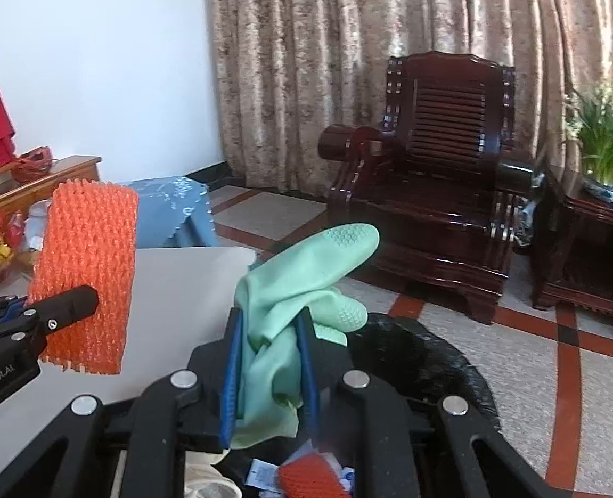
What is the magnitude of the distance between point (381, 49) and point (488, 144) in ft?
2.69

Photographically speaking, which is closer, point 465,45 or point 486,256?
point 486,256

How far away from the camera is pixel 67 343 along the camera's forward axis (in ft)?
0.47

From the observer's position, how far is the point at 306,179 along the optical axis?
226.2 cm

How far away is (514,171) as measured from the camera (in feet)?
2.80

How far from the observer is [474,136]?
1.39 meters

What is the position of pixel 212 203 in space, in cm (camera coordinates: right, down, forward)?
(-68.4, -33.4, 230.0)

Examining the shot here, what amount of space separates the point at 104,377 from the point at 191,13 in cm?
272.2

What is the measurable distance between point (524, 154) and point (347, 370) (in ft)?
3.71

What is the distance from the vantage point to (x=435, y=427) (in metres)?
0.07

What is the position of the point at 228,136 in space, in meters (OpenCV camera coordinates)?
(-0.630, -0.930, 2.536)

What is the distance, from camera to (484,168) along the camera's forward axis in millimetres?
1375

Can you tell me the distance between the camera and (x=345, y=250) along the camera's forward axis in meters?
0.13

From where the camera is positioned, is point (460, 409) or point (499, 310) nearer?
point (460, 409)

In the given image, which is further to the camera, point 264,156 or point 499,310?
point 264,156

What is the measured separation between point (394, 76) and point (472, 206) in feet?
2.67

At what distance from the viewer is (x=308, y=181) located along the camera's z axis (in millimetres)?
2258

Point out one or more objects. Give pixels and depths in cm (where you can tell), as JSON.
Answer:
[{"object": "plant", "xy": [609, 156]}, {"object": "black-lined trash bin", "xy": [439, 364], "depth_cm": 33.5}, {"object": "mint-green rubber glove", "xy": [305, 274], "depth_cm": 12.3}]
